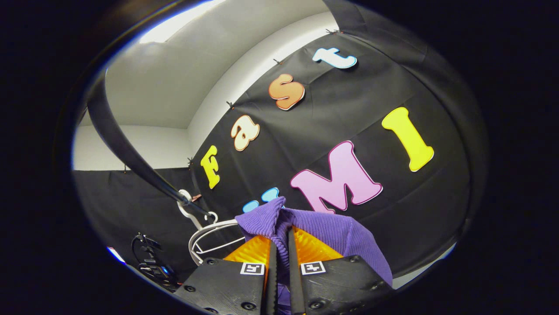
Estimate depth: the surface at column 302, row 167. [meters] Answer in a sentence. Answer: Along the camera's viewing axis, the surface at column 302, row 167 is 0.613 meters out.
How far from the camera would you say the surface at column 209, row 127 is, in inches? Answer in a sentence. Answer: The surface at column 209, row 127 is at a depth of 62.7 inches.
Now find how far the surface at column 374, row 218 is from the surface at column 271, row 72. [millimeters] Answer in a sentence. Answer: A string stretched from the surface at column 271, row 72 to the surface at column 374, row 218 would measure 1128 millimeters.
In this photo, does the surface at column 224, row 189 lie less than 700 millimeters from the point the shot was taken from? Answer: no
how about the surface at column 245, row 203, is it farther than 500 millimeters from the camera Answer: yes
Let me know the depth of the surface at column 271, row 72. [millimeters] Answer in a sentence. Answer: Along the camera's viewing axis, the surface at column 271, row 72 is 798 millimeters out.
